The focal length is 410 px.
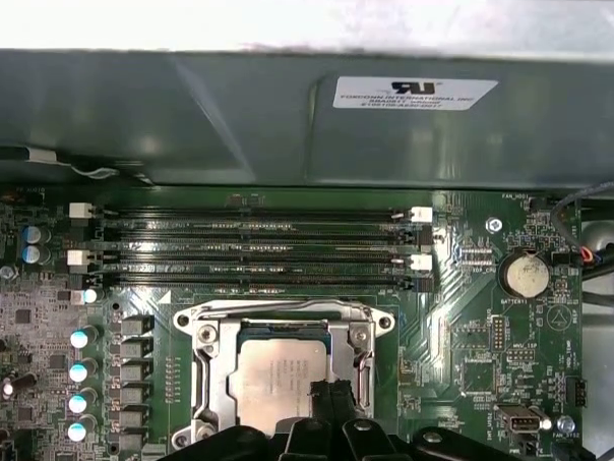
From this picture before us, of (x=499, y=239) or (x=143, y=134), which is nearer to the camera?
(x=143, y=134)

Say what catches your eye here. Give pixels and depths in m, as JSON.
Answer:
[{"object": "cpu", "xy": [278, 382], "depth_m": 0.179}]

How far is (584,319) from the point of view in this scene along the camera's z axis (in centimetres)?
20.7

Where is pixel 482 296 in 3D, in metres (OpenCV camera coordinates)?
(0.083, 0.031, 0.191)

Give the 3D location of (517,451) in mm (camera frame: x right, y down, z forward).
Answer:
(100, 105, 188)

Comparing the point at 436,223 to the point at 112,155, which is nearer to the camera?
the point at 112,155

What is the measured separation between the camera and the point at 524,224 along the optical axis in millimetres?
193

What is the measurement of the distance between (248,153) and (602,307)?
0.20 meters

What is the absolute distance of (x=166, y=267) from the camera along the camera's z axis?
186 mm

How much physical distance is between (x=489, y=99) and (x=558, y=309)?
0.15 metres

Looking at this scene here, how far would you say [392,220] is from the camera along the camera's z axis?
0.19 meters

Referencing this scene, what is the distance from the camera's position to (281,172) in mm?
162

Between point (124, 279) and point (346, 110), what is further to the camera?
point (124, 279)

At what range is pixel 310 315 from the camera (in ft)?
0.61

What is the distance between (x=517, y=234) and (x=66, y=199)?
215mm

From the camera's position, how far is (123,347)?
178mm

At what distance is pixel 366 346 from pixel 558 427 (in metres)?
0.10

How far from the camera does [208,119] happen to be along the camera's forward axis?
0.10 meters
